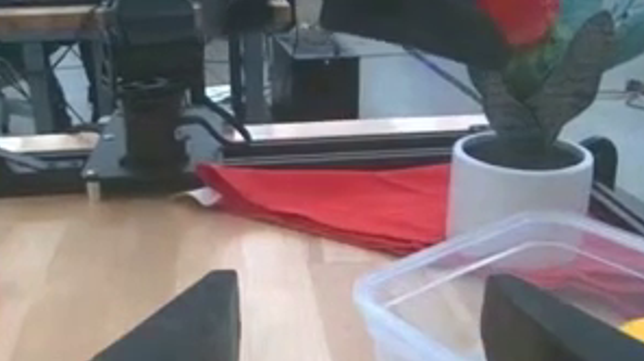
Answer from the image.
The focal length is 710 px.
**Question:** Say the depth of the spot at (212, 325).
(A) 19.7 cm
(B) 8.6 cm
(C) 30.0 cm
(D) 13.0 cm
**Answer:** B

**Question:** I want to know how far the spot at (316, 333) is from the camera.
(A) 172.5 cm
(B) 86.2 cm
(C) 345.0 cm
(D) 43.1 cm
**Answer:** D

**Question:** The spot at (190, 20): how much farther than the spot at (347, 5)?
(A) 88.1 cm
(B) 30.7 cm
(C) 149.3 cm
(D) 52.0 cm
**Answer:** B

